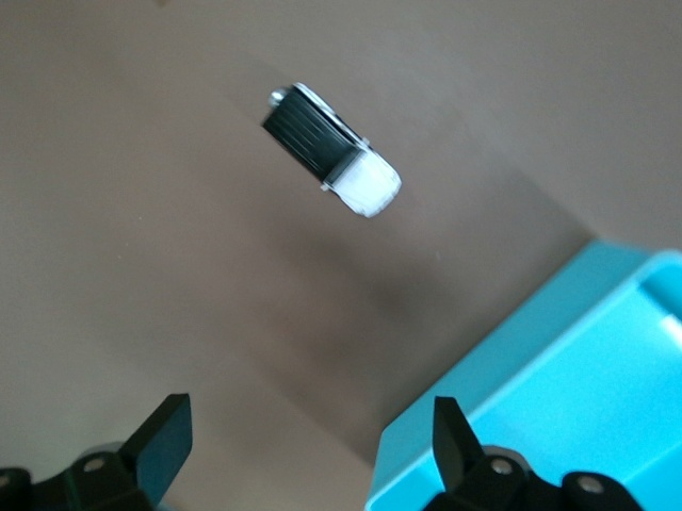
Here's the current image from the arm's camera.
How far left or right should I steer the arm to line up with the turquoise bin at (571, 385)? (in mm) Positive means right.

243

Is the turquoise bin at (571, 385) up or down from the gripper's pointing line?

down

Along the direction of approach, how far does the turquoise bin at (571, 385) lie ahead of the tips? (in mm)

237

